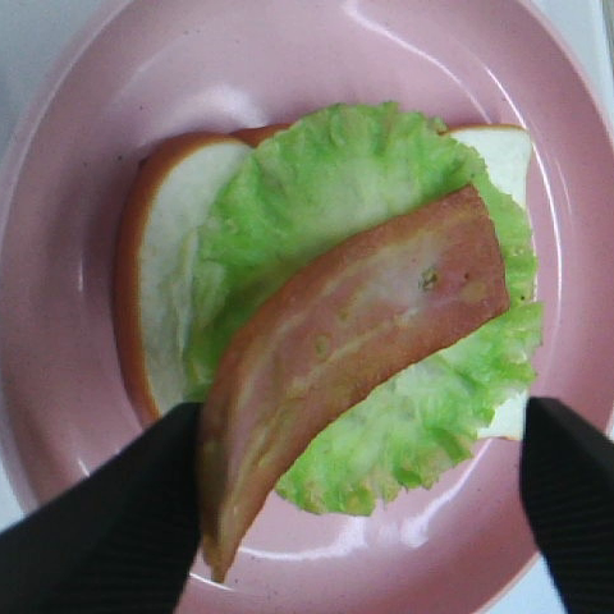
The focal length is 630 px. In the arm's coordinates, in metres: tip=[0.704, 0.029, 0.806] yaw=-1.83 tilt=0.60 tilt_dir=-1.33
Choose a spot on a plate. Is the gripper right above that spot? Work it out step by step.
Plate: pixel (157, 69)
Where the gripper would land: (334, 427)
Error right in the picture ≈ -0.021 m
Error up in the picture ≈ 0.079 m
Picture right, in the arm's axes = (cos(yaw), sin(yaw)) = (cos(-1.83), sin(-1.83)) = (-0.256, -0.967)
Picture up, in the arm's axes = (-sin(yaw), cos(yaw)) = (0.967, -0.256)
Move = error right × picture right + error up × picture up = -0.021 × (-0.256, -0.967) + 0.079 × (0.967, -0.256) = (0.082, 0.000) m
Goal = tip + move = (0.704, 0.029) + (0.082, 0.000) = (0.786, 0.029) m
Distance to move = √(0.082² + 0.000²) = 0.082 m
Lined up (within 0.02 m)? 0.082 ≥ 0.02, so no
